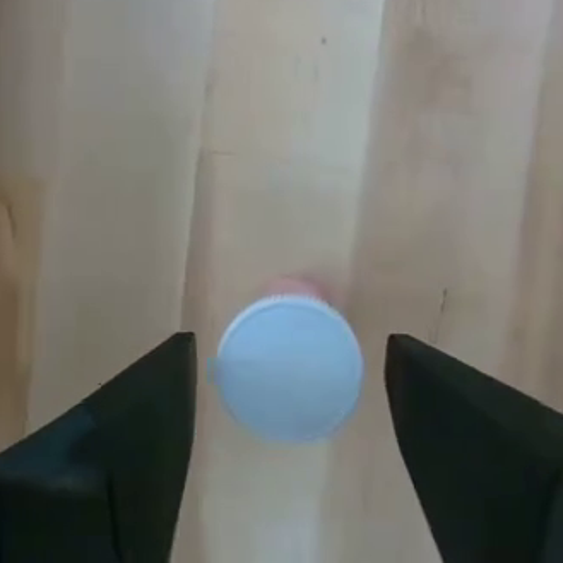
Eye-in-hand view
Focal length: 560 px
gripper opening for the white cap at pixel (288, 372): 3 cm
lens-to-white cap at pixel (288, 372) distance: 10 cm
